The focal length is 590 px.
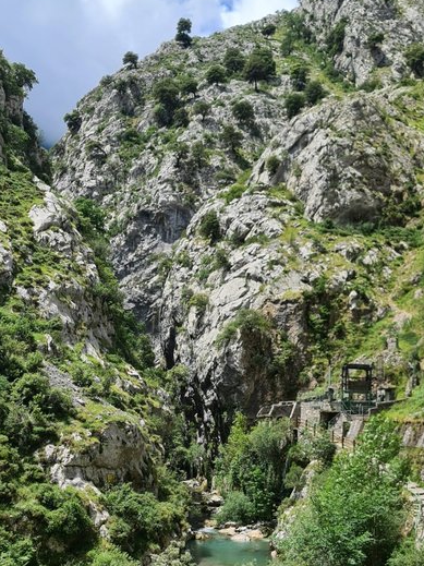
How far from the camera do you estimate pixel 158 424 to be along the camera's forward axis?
43.9 meters

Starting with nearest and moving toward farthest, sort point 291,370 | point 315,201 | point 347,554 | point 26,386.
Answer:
point 347,554 → point 26,386 → point 291,370 → point 315,201

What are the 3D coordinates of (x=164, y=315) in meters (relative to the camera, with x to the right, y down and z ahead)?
(-6.22, 4.41, 76.32)

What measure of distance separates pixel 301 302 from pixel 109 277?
18.6 m

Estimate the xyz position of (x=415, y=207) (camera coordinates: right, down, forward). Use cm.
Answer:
(2144, -750, 6568)

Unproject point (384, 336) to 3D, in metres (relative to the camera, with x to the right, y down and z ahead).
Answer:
(14.42, 4.64, 50.09)

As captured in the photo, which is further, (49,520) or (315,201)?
(315,201)

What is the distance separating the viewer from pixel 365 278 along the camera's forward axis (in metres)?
57.2

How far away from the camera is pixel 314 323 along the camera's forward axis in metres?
55.5

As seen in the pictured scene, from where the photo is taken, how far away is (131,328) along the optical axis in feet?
209

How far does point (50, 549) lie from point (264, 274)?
135 feet

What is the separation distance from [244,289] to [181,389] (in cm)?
1459

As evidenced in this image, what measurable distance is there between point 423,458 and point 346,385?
15.8 metres

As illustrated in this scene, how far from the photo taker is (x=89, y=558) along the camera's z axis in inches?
970

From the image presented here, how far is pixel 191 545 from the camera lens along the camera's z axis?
35727 millimetres

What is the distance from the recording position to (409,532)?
18.2 metres

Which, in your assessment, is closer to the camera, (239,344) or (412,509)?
(412,509)

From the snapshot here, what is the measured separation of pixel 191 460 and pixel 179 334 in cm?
1663

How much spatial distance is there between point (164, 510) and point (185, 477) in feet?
91.1

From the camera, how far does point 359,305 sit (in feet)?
180

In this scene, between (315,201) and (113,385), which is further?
(315,201)

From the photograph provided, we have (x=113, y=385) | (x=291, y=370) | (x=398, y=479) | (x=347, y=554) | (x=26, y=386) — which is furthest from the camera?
(x=291, y=370)

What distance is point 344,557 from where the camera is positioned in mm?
16761
